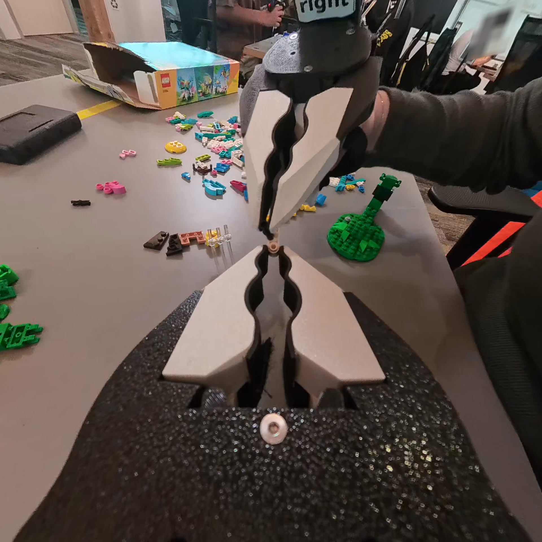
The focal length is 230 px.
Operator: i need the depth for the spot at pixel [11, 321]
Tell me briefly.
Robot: It's 16.2 cm away.
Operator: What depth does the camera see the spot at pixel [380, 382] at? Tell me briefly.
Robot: It's about 6.4 cm away.
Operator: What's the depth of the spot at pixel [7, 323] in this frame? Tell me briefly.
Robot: Somewhere near 15.3 cm.
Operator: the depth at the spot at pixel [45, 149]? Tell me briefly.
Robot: 29.6 cm.
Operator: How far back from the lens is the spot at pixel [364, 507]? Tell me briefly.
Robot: Depth: 4.0 cm.
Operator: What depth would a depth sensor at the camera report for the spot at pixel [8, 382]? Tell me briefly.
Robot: About 14.0 cm from the camera.
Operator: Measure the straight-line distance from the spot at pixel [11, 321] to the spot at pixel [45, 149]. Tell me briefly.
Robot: approx 26.0 cm
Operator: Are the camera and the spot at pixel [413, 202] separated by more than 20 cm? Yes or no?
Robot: yes
